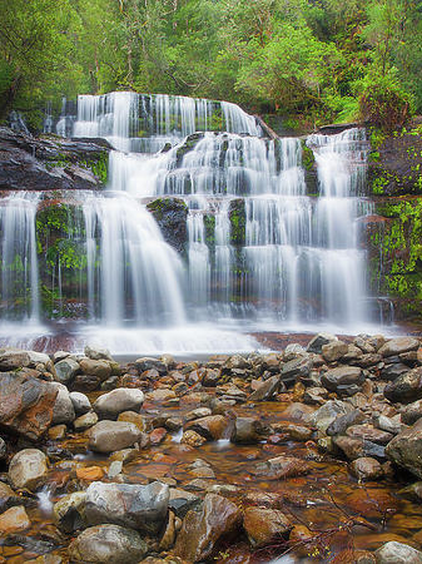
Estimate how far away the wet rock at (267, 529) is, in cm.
234.7
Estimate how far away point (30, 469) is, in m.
3.027
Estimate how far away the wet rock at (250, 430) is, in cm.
381.2
